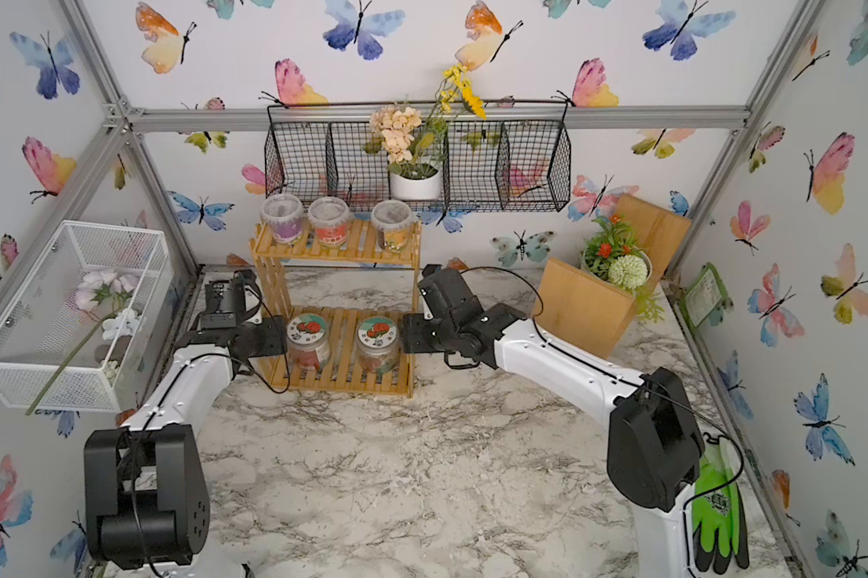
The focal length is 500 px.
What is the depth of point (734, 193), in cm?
107.4
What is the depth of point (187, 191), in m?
1.10
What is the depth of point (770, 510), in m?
0.90
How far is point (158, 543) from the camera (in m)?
0.46
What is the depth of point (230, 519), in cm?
85.9
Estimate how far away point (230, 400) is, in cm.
100.7
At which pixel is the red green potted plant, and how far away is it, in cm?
(613, 256), 93.8 cm
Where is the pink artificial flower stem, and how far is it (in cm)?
(99, 292), 75.4 cm
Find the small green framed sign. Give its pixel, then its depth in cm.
(708, 292), 112.1 cm
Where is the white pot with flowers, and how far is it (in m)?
(410, 138), 0.837 m
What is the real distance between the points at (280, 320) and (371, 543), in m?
0.40
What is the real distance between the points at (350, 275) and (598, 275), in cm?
57.2
